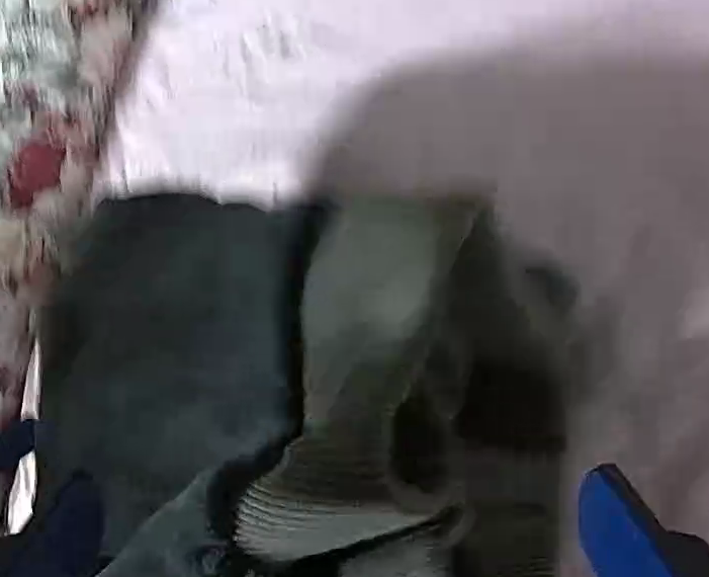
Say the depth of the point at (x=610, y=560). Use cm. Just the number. 9.7
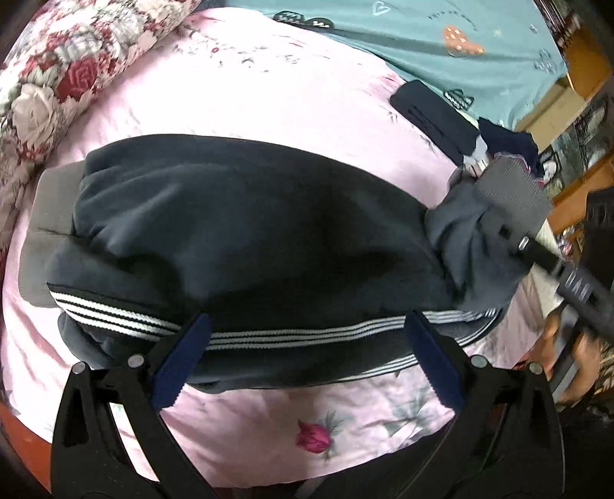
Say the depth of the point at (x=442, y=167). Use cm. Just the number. 41.9
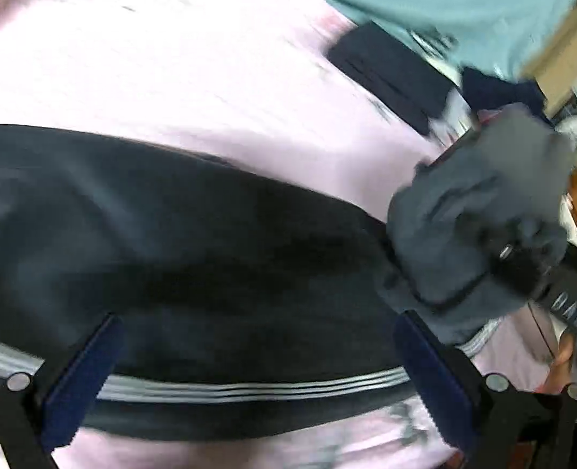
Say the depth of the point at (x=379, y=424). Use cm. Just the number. 21.4
